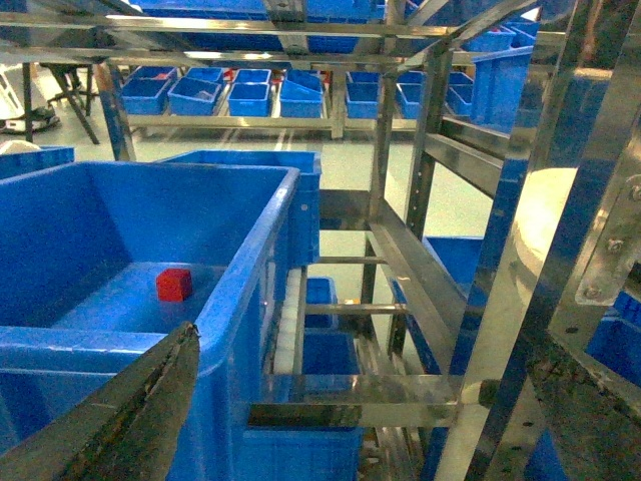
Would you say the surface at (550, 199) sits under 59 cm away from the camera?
yes
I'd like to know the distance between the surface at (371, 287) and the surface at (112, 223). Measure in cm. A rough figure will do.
75 cm
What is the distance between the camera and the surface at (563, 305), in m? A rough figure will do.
0.38 m
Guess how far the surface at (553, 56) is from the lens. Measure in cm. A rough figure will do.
25 cm
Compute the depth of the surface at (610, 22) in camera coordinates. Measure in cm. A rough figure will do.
23 cm
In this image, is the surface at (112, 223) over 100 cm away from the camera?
no
